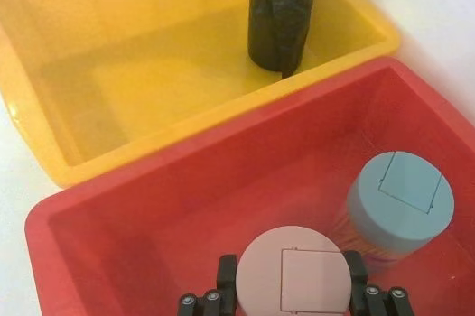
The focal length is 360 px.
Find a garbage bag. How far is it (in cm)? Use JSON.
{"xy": [281, 6], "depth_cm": 24.9}
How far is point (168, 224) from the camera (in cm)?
23.5
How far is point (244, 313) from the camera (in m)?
0.151
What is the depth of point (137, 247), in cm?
22.9
